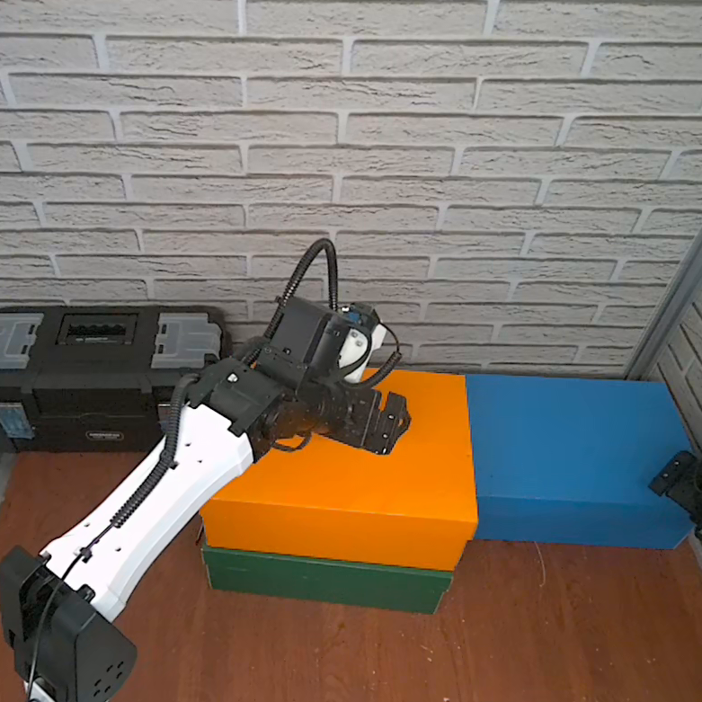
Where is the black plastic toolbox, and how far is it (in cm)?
(32, 378), 99.0 cm
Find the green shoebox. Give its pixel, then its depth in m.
(239, 571), 0.896 m
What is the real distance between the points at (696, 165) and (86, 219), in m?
0.91
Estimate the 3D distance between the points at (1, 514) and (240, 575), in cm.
43.7
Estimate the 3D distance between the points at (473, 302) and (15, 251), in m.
0.77
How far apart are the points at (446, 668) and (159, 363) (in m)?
0.61
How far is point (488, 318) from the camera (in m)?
1.17
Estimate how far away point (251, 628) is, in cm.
92.6
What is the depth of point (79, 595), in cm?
46.4
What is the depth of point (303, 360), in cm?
58.5
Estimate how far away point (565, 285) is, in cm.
111.7
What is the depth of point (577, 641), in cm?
92.1
